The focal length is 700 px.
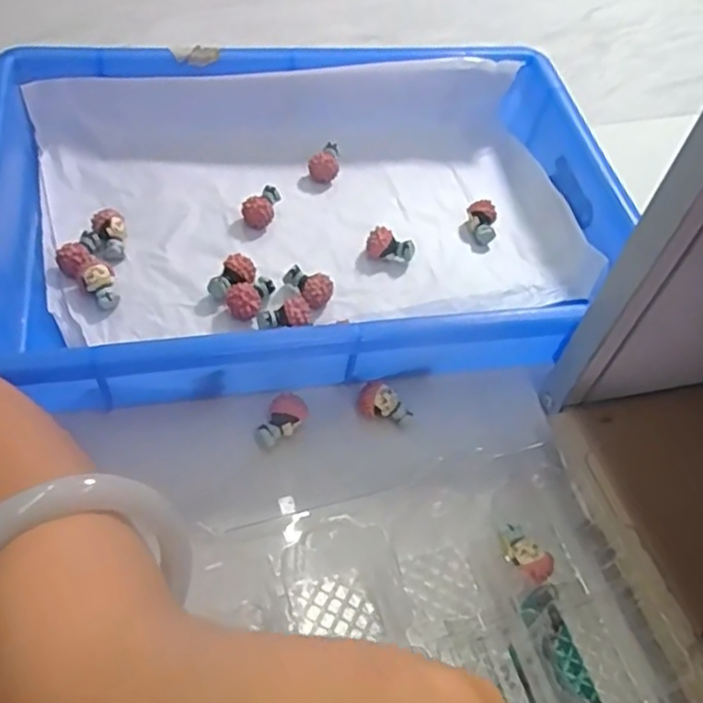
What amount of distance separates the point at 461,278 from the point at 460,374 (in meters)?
0.077

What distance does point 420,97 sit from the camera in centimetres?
49.5

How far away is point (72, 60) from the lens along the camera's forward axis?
17.08 inches

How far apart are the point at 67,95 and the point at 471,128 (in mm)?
282

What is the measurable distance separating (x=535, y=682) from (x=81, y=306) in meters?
0.300

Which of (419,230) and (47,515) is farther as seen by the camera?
(419,230)

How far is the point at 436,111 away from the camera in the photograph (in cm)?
50.8

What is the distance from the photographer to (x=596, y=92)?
598 mm

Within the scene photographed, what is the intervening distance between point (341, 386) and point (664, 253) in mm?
174

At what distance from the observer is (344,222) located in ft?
1.508

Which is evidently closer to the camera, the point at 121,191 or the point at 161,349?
the point at 161,349

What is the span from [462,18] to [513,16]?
0.048 metres

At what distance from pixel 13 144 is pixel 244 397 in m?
0.206

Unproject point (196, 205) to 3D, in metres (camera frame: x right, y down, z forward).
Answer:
(-0.098, -0.093, 0.446)

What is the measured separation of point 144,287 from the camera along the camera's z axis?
404 mm

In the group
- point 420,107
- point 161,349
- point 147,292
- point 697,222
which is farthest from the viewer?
point 420,107

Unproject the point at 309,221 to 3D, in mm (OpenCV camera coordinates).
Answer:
(-27, -85, 456)

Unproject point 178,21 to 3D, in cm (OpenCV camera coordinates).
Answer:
(-14.8, -28.2, 60.1)

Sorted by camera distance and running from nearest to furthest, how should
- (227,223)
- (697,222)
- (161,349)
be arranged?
(697,222) → (161,349) → (227,223)

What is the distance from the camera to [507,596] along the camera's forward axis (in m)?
0.322

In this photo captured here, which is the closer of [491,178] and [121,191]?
[121,191]

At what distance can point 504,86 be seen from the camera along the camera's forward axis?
505 millimetres

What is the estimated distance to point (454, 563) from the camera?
1.106ft
